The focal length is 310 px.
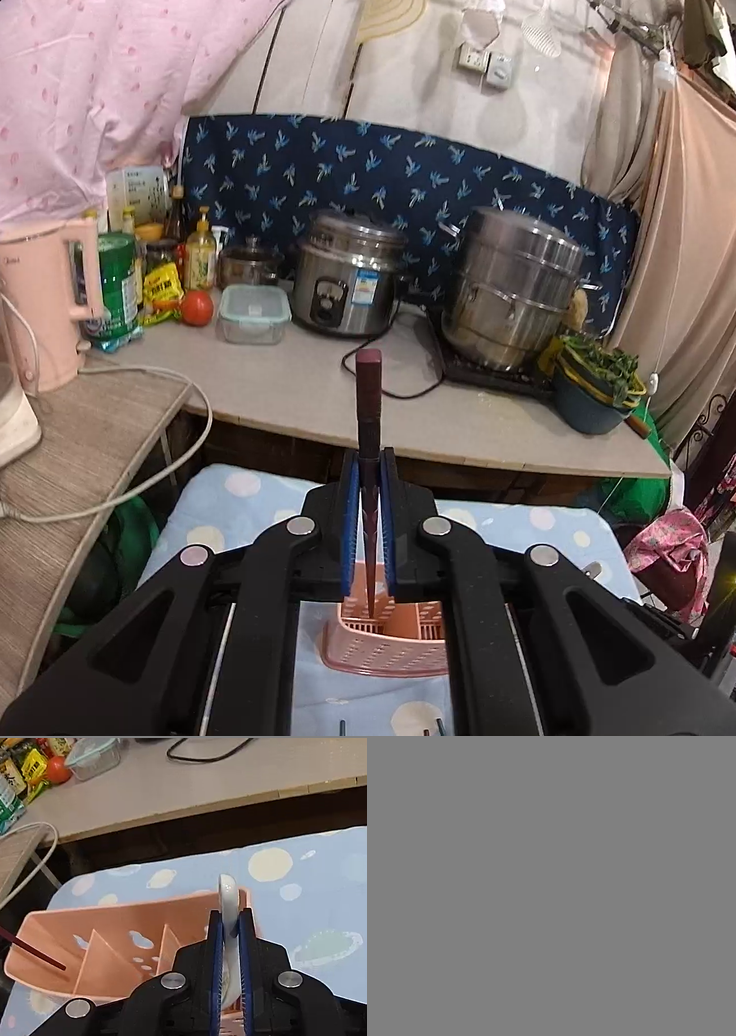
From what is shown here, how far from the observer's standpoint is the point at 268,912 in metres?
0.32

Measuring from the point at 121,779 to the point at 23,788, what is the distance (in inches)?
15.94

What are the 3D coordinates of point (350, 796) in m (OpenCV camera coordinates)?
(0.310, -0.164, 0.497)

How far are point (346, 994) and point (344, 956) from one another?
0.04 meters

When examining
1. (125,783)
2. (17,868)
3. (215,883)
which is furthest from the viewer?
(125,783)

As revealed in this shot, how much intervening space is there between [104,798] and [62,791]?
0.21m

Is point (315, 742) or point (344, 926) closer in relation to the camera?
point (344, 926)

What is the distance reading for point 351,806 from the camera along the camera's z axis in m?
0.52

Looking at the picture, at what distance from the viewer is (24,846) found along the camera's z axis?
531mm

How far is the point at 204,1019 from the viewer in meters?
0.07

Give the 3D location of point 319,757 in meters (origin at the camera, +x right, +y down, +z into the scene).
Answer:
(0.212, -0.202, 0.417)

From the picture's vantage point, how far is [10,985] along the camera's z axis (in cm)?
56.6

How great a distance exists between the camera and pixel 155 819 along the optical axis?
0.48 m

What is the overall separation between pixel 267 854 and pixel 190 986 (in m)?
0.32

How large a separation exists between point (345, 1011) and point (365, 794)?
555mm

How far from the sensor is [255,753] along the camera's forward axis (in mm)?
490

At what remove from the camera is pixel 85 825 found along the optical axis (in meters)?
0.54

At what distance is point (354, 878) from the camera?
298mm

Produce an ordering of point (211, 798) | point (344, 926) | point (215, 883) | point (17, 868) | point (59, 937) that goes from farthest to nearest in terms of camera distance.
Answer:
point (17, 868) > point (211, 798) > point (215, 883) > point (344, 926) > point (59, 937)

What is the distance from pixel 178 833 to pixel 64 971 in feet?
1.43

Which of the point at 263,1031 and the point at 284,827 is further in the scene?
the point at 284,827

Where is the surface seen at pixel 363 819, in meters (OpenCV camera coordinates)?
(0.366, -0.131, 0.542)

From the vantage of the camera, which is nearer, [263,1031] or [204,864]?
[263,1031]
